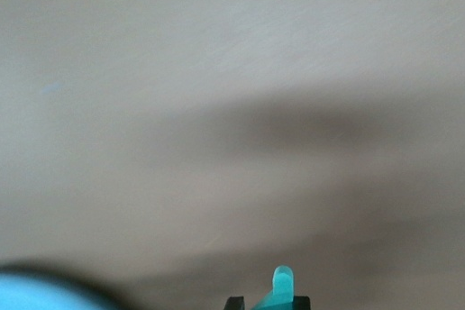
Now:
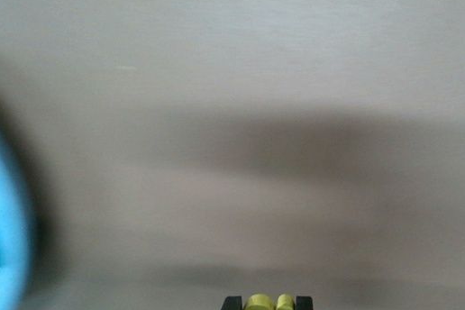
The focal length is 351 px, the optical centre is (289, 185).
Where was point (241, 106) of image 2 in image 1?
[314, 240]
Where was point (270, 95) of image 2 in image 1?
[336, 225]
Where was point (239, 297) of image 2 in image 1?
on the gripper
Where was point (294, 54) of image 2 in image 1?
[345, 189]
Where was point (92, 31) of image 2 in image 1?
[180, 222]
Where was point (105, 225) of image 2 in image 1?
out of view
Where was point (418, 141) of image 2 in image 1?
out of view
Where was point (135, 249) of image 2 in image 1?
out of view
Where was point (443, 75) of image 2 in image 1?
out of view
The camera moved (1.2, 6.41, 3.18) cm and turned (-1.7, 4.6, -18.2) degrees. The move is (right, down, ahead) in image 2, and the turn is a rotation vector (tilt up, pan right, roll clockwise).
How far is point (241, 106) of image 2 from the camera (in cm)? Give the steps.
Match in image 1: (314, 240)
Lens distortion: small
Corrected for the turn = (314, 240) rotated by (1.7, -4.6, 18.2) degrees = (270, 230)
Shift in y = 230 - 106 = 124 px
Pixels from centre = 230 - 185 = 45 px
Depth = (focal length × move down - pixels from centre × move ahead) / shift = (351 × 6.41 - 45 × 3.18) / 124 = (2249.91 - 143.1) / 124 = 2106.81 / 124 = 17.0 cm
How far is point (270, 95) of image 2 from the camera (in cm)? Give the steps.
Match in image 1: (336, 225)
Lens distortion: small
Corrected for the turn = (336, 225) rotated by (1.7, -4.6, 18.2) degrees = (295, 223)
Shift in y = 223 - 95 = 128 px
Pixels from centre = 223 - 185 = 38 px
Depth = (focal length × move down - pixels from centre × move ahead) / shift = (351 × 6.41 - 38 × 3.18) / 128 = (2249.91 - 120.84) / 128 = 2129.07 / 128 = 16.6 cm
